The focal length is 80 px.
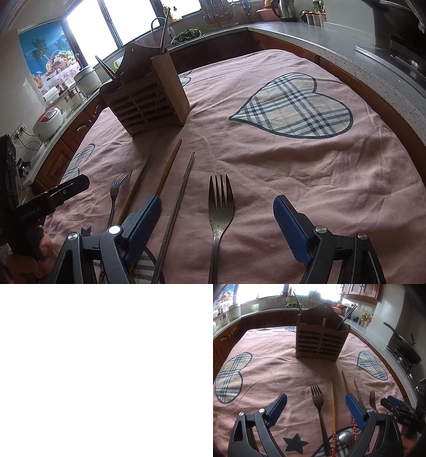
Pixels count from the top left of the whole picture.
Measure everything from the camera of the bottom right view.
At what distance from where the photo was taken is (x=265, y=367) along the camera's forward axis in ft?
0.671

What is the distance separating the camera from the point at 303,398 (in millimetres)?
174

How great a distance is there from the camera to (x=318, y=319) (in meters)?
0.220

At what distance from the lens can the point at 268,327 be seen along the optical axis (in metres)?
1.004

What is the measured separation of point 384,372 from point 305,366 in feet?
1.255

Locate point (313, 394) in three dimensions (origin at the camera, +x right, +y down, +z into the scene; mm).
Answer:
(-3, 53, 184)

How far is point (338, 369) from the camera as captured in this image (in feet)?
0.856

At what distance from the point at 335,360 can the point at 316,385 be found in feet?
0.417

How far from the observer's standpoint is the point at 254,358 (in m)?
0.219

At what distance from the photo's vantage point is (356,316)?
1046 millimetres

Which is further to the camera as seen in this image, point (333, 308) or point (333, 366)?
point (333, 308)

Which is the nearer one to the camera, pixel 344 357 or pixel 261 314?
pixel 344 357

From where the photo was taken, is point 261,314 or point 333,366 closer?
point 333,366

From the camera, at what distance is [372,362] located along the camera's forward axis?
1.096ft

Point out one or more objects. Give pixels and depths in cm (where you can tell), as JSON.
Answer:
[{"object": "black star", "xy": [295, 445]}, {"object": "wooden chopstick", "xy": [333, 404], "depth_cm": 17.3}, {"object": "stove", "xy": [401, 359]}, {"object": "wooden slatted utensil holder", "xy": [321, 340], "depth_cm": 22.0}, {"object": "dark fork", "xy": [319, 406], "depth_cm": 16.2}, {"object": "spoon", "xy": [346, 438], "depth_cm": 11.9}]

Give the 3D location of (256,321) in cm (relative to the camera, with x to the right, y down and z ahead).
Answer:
(-90.1, -76.5, 84.8)

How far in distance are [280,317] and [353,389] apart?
1284 mm

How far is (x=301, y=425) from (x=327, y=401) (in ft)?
0.256
